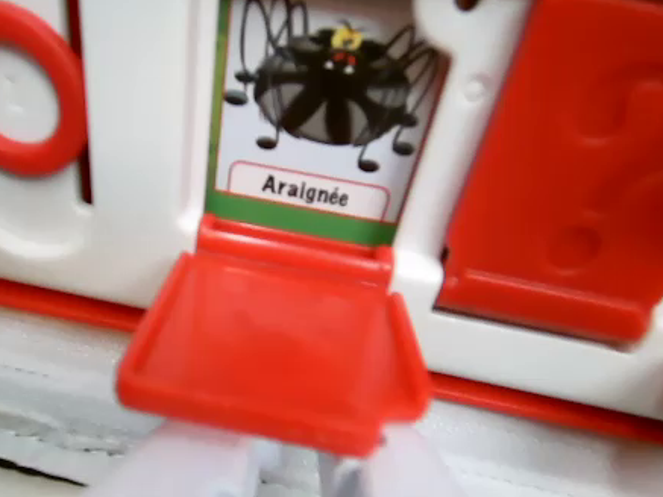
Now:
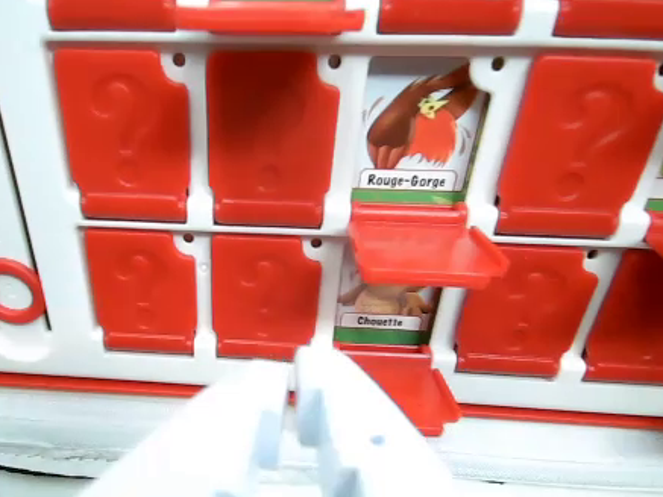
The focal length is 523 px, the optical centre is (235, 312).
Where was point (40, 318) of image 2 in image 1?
[69, 170]
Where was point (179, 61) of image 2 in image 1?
out of view
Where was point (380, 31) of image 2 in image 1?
out of view
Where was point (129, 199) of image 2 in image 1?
out of view
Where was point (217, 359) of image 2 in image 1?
[428, 312]
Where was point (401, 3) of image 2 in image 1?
out of view
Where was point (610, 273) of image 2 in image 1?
out of view
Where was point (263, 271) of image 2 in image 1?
[644, 113]
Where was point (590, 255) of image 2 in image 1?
out of view
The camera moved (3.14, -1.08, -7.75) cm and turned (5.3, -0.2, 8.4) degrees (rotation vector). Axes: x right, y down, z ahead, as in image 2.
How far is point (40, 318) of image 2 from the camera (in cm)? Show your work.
Same point in image 1: (69, 170)
Lens distortion: small
Without the rotation = (69, 170) rotated by (-5.3, 0.2, -8.4) degrees = (59, 246)
Disparity in y = 246 - 318 = -72 px
Pixels from centre = 246 - 312 = -66 px
Depth = (focal length * move down - pixels from centre * move ahead) / disparity = (523 * (-1.08) - (-66) * (-7.75)) / (-72) = (-564.84 - 511.5) / (-72) = -1076.34 / (-72) = 14.9 cm
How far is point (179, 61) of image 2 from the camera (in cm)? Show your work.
Same point in image 1: out of view, so can't triangulate
Depth ~ 10.9 cm
